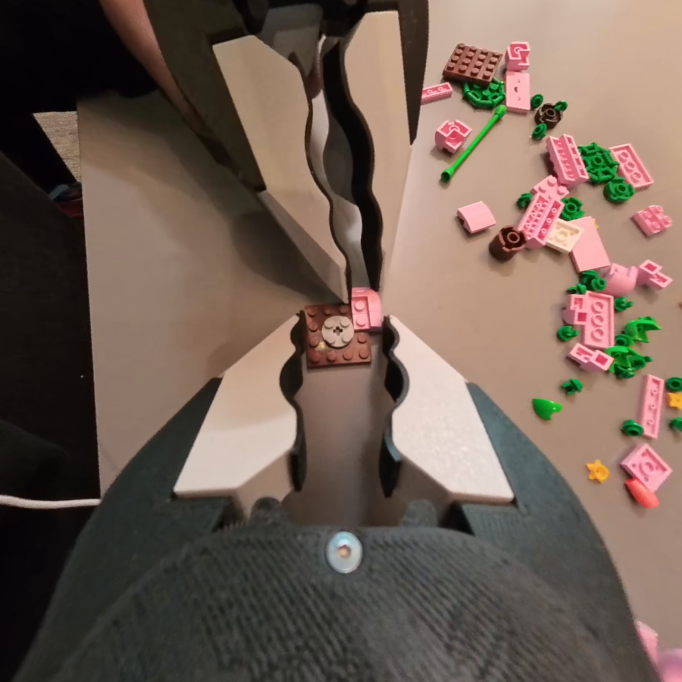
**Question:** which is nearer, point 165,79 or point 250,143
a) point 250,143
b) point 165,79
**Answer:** a

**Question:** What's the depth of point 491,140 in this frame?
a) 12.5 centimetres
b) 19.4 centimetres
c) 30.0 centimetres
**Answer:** b

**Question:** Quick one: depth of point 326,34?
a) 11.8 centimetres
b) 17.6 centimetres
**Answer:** a

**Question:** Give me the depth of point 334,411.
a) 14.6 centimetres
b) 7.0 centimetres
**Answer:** a

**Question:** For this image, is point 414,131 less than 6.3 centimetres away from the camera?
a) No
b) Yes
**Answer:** a

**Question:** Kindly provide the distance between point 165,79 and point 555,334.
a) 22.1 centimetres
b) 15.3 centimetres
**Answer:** a

